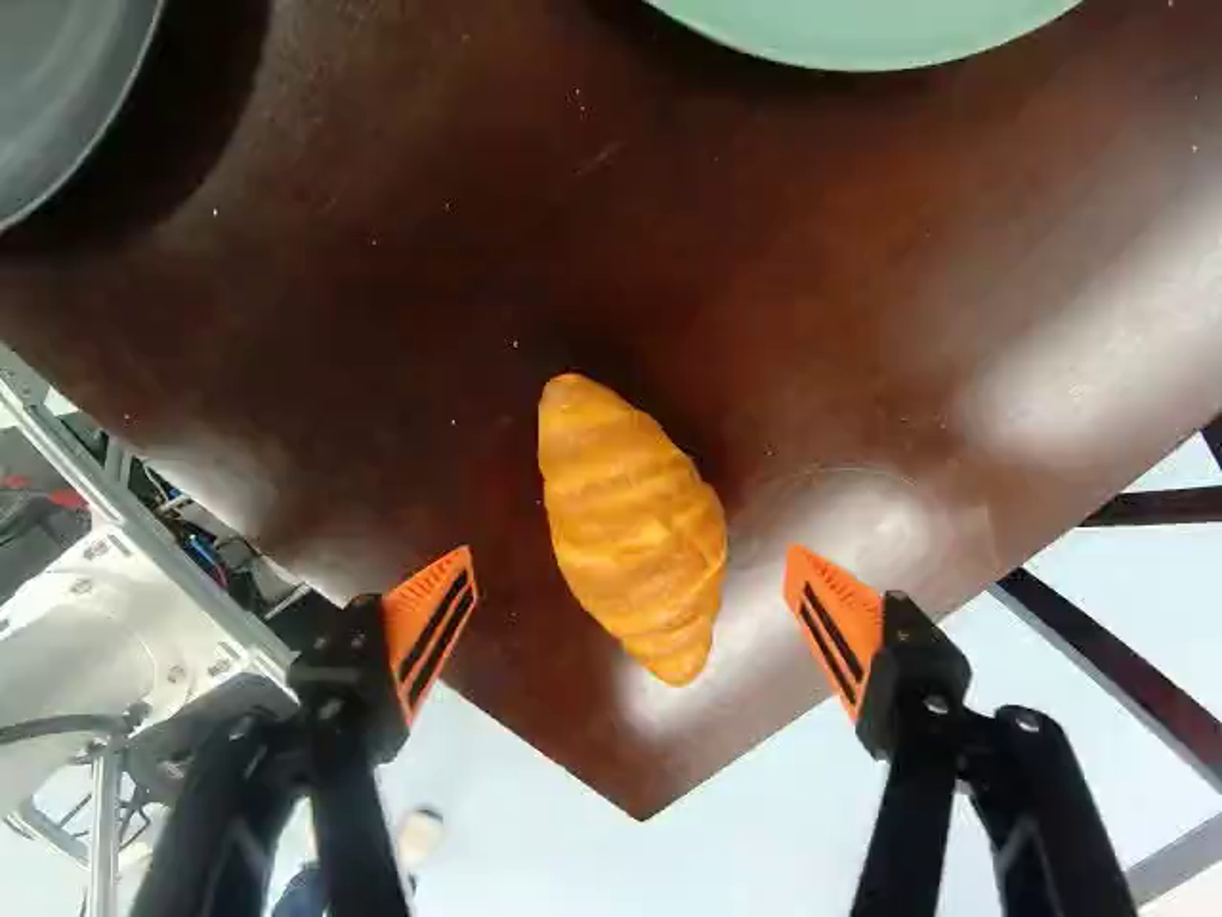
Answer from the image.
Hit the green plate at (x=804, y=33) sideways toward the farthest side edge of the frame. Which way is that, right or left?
left
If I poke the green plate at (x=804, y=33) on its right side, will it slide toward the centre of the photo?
yes
